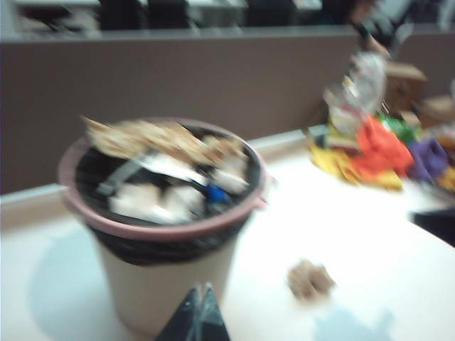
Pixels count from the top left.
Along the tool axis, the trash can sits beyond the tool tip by 24.7 centimeters.
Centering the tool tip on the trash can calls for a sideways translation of 7.7 centimeters left.
